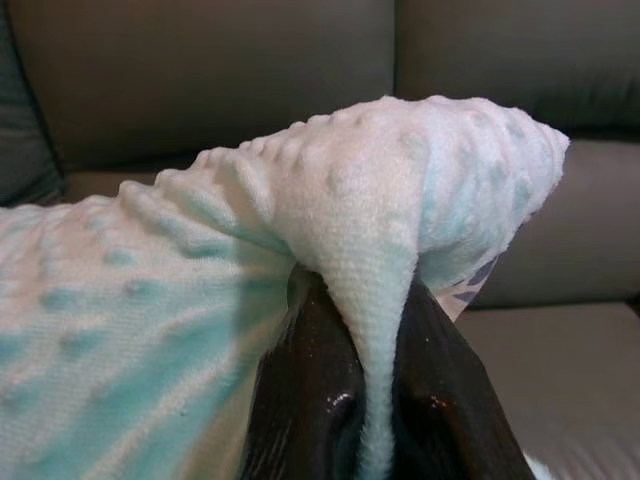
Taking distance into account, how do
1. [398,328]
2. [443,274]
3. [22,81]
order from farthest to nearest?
[22,81] → [443,274] → [398,328]

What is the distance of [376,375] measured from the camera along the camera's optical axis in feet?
0.207

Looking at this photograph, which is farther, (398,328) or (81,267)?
(81,267)

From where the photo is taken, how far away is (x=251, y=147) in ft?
0.422

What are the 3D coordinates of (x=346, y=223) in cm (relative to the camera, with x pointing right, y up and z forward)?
(0.4, 0.3, 7.1)

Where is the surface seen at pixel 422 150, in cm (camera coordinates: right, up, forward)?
(2.3, 2.0, 9.1)

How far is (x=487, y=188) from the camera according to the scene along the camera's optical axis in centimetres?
10.7

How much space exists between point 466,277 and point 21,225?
0.147 meters

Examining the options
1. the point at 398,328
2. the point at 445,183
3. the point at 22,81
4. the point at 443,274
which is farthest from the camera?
the point at 22,81

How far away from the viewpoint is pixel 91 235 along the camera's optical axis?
119 mm

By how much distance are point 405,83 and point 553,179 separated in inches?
18.96

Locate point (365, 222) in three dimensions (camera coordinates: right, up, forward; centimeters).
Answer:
(0.8, 0.3, 7.1)

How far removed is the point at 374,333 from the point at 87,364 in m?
0.064

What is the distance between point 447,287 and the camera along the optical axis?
0.403ft

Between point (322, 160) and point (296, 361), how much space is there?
47mm

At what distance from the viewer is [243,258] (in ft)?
0.355

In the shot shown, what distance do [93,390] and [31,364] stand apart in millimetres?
14

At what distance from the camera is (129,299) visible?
0.095 m

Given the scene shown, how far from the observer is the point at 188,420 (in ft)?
0.287

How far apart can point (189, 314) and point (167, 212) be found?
35 mm

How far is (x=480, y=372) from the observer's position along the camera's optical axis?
6.2 cm

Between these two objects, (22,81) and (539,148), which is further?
(22,81)
